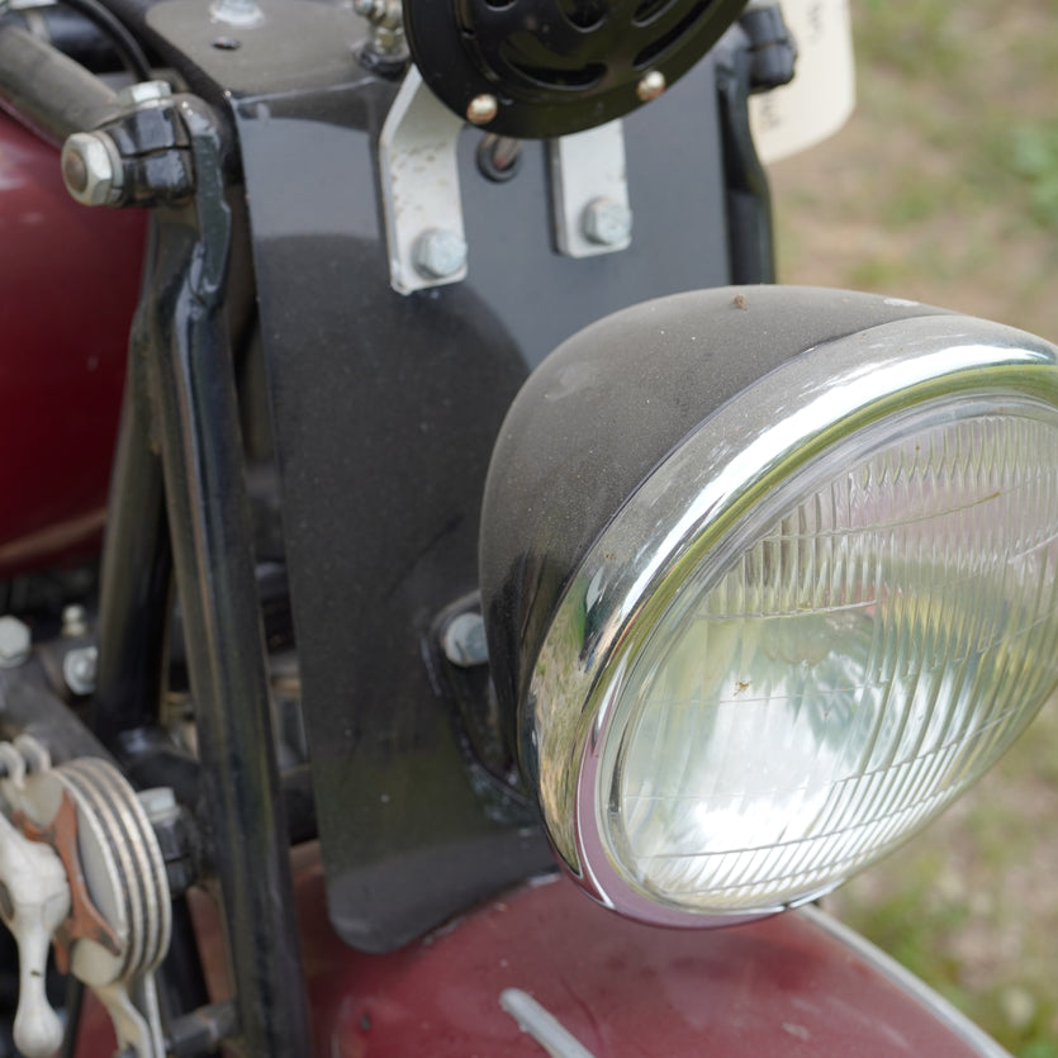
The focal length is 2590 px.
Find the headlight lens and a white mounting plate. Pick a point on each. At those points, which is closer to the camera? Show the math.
Headlight lens: pixel (786, 586), depth: about 69.7 cm
White mounting plate: pixel (418, 183), depth: about 82.0 cm
Depths: 69.7 < 82.0
Closer: headlight lens
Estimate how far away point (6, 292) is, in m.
0.935
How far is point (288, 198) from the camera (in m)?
0.801
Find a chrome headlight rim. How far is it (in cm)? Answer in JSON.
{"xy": [716, 515], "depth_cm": 67.4}
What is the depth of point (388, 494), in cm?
83.5
